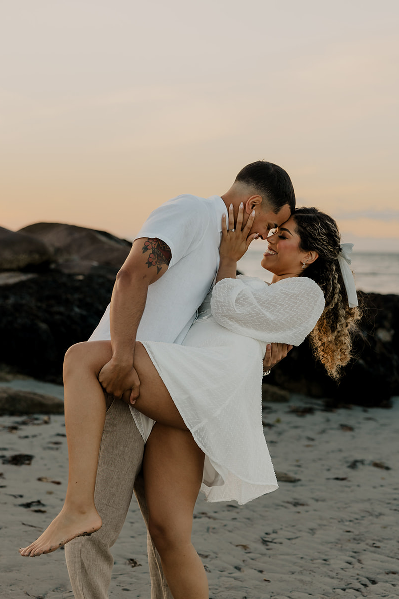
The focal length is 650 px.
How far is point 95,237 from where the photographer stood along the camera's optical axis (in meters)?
18.1

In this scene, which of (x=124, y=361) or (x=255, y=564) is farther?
(x=255, y=564)

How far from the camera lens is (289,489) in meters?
6.25

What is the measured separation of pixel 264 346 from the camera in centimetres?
298

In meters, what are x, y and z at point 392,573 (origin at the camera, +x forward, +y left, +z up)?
(4.37, -1.31, -1.85)

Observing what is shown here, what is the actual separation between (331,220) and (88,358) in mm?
1497

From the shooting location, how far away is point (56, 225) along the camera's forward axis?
19058 mm

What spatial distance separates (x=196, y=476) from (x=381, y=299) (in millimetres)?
10829

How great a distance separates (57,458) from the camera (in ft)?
20.9

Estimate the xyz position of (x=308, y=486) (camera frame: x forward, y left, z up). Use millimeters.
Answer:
(6375, -1066, -1834)

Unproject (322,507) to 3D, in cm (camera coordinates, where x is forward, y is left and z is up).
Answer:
(576, -109, -184)

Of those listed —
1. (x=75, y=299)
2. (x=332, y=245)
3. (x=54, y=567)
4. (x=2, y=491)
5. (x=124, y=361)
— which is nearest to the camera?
(x=124, y=361)

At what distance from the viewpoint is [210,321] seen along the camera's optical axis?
116 inches

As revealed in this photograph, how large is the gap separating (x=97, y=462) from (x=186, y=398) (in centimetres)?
45

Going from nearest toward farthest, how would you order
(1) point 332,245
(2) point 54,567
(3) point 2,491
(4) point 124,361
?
(4) point 124,361, (1) point 332,245, (2) point 54,567, (3) point 2,491

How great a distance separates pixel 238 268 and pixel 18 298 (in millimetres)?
24066

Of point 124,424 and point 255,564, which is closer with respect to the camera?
point 124,424

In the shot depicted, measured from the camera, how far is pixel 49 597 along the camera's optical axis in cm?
362

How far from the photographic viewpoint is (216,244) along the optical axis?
3.04 m

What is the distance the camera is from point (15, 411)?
7830mm

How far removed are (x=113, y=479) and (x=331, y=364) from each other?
60.1 inches

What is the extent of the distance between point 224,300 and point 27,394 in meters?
5.83

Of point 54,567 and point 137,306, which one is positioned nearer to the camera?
point 137,306
